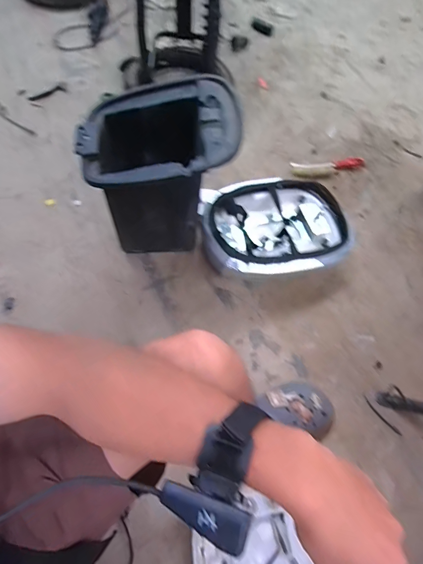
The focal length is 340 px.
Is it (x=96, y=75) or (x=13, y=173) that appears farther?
(x=96, y=75)

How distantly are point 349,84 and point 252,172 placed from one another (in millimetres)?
573

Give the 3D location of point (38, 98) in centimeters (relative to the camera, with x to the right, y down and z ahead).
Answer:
(-51.9, -55.2, 101.7)

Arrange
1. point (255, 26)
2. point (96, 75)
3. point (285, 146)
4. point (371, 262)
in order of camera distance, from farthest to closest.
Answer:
point (255, 26)
point (96, 75)
point (285, 146)
point (371, 262)

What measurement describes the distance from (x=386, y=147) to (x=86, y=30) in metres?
1.117

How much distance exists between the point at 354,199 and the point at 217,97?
550 mm

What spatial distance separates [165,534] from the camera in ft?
1.998

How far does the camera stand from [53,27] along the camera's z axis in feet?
3.810

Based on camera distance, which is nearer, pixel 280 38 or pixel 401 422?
pixel 401 422

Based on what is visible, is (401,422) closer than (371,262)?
Yes

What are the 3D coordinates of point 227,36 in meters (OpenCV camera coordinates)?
(0.059, -0.905, 1.249)

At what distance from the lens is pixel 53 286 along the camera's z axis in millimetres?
792

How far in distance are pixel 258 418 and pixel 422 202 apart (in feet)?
3.314

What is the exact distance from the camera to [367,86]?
121.1 centimetres

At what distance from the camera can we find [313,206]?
0.864 metres

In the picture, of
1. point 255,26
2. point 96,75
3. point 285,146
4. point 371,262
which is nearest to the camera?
point 371,262

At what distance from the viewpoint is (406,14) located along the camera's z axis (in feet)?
4.734

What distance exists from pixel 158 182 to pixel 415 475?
763 millimetres

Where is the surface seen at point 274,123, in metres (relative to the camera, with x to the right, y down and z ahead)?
(0.209, -0.524, 1.119)

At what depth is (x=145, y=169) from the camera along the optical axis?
1.974ft

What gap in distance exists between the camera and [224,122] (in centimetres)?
60.8

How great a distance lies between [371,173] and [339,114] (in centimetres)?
26.3

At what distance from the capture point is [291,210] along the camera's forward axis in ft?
2.878
